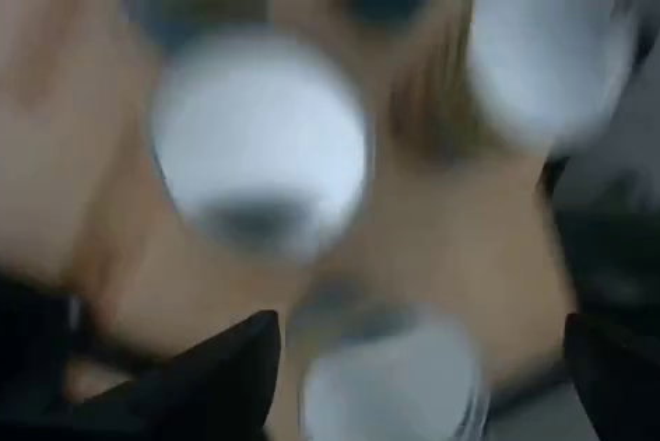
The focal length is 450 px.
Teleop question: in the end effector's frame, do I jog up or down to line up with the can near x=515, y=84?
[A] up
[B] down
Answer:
[A] up
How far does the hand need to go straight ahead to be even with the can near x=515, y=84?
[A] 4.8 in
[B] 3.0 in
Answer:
[B] 3.0 in
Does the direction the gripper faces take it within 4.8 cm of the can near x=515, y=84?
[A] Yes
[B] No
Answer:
[B] No
